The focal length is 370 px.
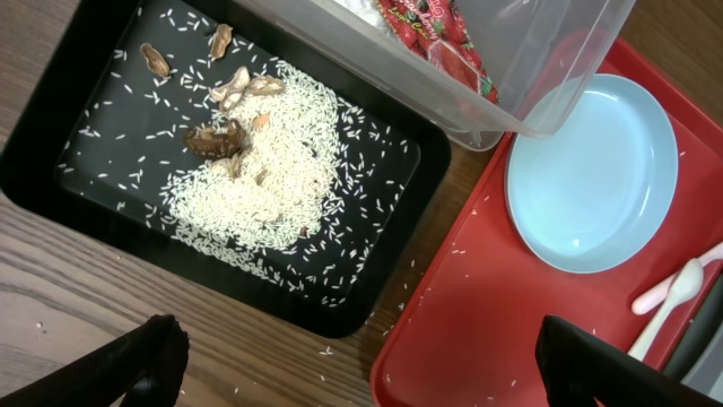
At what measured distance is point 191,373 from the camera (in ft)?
1.022

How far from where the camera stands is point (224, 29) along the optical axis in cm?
27.5

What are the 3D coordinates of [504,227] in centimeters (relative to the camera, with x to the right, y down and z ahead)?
(13.5, 2.2, 35.0)

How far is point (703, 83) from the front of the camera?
0.379m

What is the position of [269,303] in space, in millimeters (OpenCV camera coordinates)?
(-78, 82, 303)

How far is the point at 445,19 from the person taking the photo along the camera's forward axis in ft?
0.923

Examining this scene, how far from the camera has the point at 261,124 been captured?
0.955ft

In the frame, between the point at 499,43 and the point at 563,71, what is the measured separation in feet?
0.295

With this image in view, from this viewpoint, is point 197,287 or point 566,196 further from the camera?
point 566,196

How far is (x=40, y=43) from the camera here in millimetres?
257

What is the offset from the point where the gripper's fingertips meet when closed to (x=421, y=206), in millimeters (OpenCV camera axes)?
(49, -32, 208)

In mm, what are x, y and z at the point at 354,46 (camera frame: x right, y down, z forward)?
(-6, -102, 237)

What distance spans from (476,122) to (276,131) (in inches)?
6.09

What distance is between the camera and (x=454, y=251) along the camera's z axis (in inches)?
13.51

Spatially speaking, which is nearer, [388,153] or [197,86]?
[197,86]

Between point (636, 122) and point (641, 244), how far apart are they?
0.121m

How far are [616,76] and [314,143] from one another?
0.937ft

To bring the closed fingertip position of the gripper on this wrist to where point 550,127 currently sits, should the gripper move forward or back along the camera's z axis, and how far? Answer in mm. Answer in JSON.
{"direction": "forward", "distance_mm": 136}

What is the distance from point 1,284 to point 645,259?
1.925 feet

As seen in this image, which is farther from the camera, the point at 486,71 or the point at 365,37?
the point at 486,71

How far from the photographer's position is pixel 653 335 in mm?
392

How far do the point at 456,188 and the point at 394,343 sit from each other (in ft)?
0.510

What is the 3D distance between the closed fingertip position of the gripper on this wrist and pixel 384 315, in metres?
0.255

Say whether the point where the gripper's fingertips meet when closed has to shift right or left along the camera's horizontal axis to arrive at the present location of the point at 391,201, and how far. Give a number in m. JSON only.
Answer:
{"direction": "right", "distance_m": 0.026}

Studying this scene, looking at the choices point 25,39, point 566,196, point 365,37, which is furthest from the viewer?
point 566,196

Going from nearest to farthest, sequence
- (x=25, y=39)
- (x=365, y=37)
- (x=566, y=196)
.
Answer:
(x=365, y=37) → (x=25, y=39) → (x=566, y=196)

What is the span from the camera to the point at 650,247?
1.274 ft
